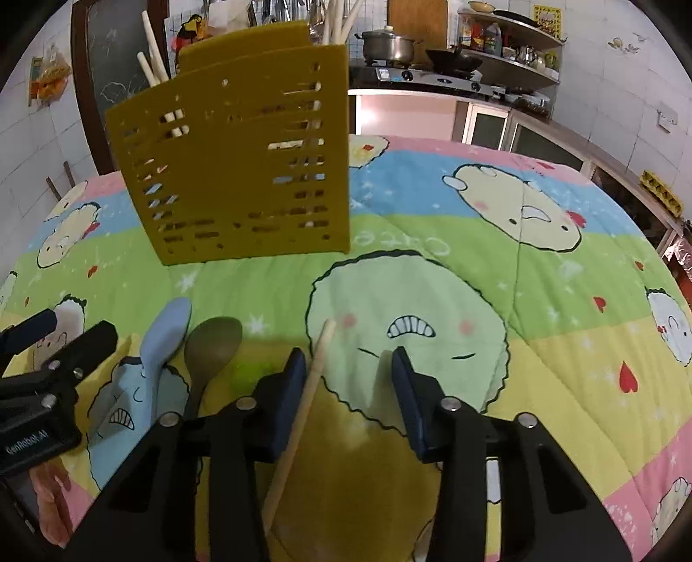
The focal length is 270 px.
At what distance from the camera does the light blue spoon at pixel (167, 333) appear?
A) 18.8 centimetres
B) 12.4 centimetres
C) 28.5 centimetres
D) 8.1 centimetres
B) 12.4 centimetres
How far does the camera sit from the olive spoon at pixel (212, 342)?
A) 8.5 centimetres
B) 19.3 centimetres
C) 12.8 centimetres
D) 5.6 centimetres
C) 12.8 centimetres
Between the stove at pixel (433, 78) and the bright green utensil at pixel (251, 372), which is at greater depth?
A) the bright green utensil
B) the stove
B) the stove
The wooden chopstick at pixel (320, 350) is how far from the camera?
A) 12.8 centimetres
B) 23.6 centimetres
A) 12.8 centimetres
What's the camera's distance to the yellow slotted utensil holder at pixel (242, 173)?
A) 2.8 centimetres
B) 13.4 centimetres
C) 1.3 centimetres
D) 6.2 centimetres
B) 13.4 centimetres
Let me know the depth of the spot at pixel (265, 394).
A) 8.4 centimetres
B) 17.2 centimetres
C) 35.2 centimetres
A) 8.4 centimetres
